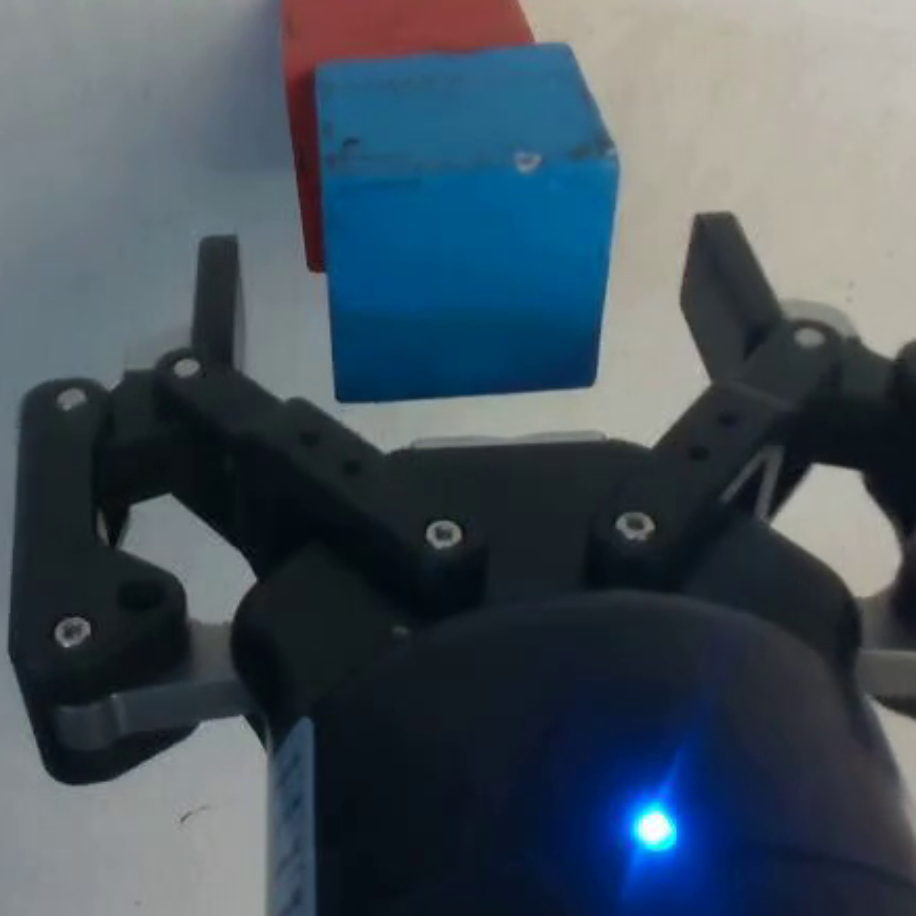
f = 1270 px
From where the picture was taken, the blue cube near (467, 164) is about 8.5 inches away.
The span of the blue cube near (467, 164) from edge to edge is 1.9 inches.
